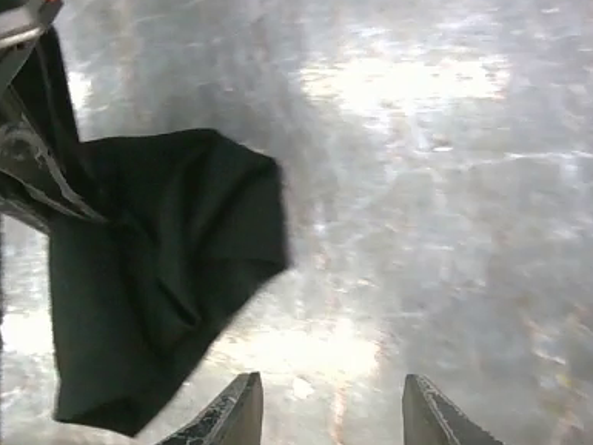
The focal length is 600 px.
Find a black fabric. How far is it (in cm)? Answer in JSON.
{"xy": [147, 287], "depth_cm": 24.9}
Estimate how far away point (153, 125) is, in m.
0.255
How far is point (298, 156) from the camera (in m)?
0.241
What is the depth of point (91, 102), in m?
0.261
